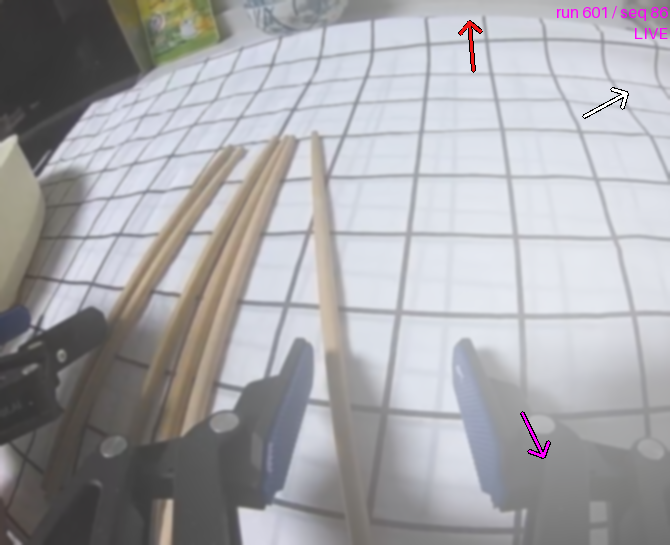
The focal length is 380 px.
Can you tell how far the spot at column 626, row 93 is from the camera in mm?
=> 185
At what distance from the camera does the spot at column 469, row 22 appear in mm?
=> 239
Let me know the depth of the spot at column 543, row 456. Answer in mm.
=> 62
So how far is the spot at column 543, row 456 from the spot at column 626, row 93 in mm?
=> 259
